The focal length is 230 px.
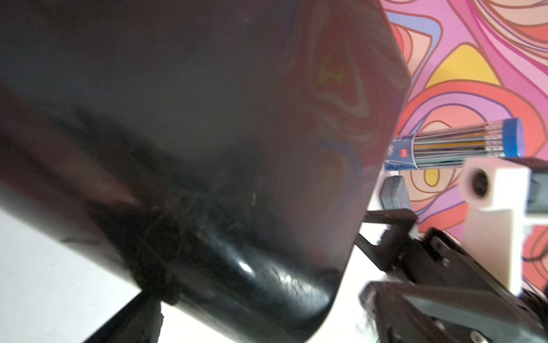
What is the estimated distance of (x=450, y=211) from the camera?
565 millimetres

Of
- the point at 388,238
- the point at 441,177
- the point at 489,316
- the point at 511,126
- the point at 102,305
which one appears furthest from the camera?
the point at 441,177

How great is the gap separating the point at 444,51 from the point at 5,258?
673mm

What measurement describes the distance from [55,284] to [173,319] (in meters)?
0.103

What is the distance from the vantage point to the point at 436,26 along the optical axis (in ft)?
1.502

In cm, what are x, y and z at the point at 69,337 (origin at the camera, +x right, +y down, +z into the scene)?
(-16.1, 12.1, 17.4)

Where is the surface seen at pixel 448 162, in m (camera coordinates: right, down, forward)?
(0.296, -0.014, 0.398)

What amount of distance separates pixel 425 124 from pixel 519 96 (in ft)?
0.485

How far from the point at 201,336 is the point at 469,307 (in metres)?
0.234

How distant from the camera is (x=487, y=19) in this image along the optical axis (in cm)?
40.7

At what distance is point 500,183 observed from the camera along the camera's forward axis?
0.167 meters

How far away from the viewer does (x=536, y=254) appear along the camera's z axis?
1.572 feet

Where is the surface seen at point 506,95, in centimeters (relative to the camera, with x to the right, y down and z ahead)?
(42.1, -12.8, 42.5)

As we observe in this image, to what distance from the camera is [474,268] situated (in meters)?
0.178

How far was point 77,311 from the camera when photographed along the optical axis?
177mm

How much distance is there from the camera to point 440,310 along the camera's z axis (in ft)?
0.482

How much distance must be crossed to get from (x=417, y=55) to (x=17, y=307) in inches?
26.67

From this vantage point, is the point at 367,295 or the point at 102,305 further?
the point at 102,305

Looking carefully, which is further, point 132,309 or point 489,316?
point 489,316

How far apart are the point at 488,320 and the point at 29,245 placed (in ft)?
1.014

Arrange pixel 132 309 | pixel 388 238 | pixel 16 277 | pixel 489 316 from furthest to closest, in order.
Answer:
pixel 388 238
pixel 16 277
pixel 489 316
pixel 132 309

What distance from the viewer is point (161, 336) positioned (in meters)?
0.215

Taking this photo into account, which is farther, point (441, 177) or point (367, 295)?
point (441, 177)
